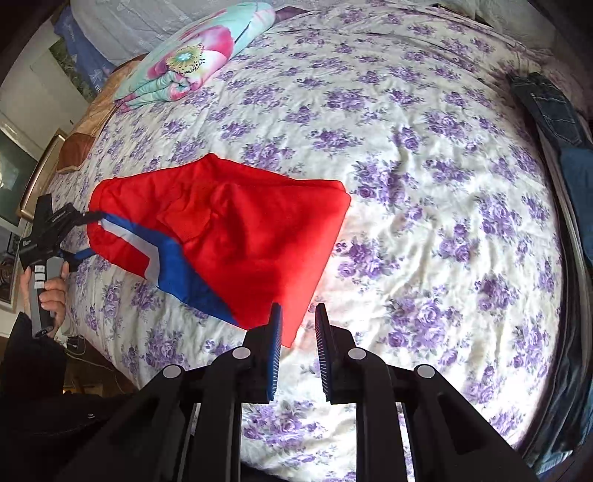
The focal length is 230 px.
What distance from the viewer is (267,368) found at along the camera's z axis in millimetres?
73

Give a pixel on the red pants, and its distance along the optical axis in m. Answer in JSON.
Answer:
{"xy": [237, 237], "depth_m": 0.213}

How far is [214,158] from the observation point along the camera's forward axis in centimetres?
28.7

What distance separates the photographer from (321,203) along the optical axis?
20.4cm

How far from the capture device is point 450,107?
255 millimetres

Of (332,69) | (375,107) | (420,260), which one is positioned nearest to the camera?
(420,260)

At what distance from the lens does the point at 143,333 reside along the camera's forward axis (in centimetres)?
23.9

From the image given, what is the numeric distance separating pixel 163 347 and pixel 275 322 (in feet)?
0.711

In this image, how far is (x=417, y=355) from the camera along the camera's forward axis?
17.8 cm

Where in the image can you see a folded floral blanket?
(196, 56)

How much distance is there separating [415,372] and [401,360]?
0.459 ft

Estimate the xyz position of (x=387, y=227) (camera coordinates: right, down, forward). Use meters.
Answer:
(0.093, -0.026, 0.224)

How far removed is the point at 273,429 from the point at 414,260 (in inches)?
8.63

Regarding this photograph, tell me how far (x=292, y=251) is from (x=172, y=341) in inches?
7.24

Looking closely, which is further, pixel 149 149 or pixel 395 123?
pixel 149 149

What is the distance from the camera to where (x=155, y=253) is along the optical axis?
0.869 ft

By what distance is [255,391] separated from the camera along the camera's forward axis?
6.5 cm

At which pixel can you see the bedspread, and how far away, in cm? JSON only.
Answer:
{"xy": [426, 207], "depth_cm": 21.9}

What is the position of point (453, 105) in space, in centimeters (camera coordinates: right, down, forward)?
(26.1, -24.6, 25.5)
